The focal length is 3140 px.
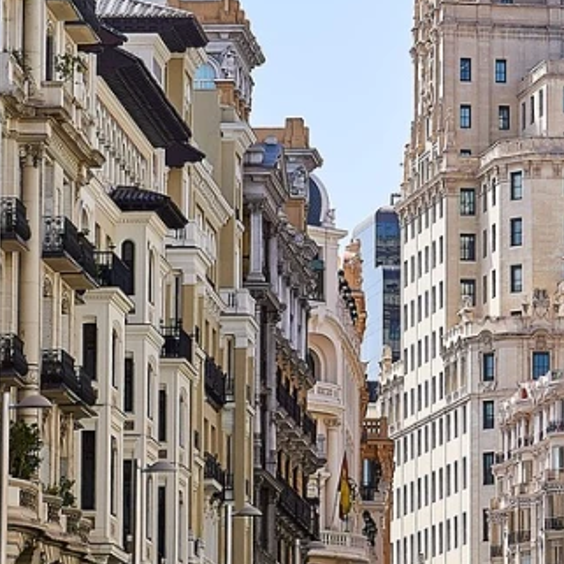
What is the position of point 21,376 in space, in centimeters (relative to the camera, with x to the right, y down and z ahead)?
(-600, 219, 7243)

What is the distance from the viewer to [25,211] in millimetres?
74066

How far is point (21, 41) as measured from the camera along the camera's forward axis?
75259 millimetres

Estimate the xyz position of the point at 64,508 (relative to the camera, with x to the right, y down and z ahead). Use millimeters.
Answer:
(-5191, 5400, 74802)

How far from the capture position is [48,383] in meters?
73.8

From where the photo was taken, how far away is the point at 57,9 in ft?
254

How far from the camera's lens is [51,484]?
3003 inches

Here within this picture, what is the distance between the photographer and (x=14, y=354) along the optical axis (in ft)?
237

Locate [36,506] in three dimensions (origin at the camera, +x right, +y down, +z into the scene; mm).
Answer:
(-5675, 5188, 72414)

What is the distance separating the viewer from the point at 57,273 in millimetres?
76847

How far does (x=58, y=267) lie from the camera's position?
76409mm

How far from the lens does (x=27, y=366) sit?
72679 mm
